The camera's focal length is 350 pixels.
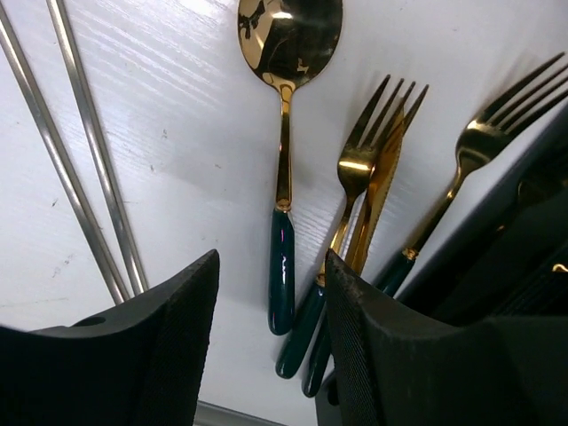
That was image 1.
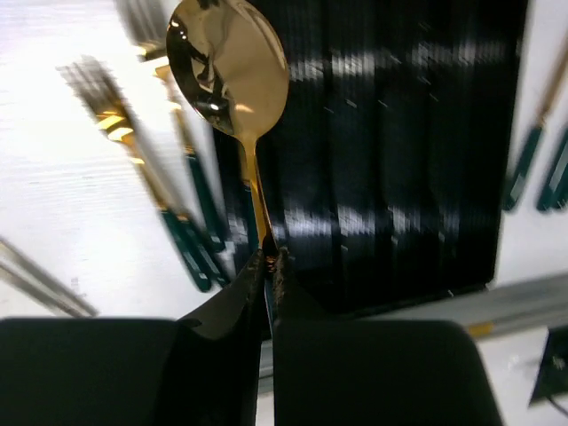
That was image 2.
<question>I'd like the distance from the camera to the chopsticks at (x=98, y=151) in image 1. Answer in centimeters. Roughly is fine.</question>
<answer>16 centimetres.</answer>
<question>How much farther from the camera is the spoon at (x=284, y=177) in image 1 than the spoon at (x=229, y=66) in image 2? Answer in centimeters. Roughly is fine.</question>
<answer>4 centimetres.</answer>
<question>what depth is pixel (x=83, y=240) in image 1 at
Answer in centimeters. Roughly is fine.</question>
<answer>18 centimetres.</answer>
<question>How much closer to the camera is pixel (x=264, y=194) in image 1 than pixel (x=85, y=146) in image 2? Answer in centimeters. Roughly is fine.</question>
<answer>7 centimetres.</answer>
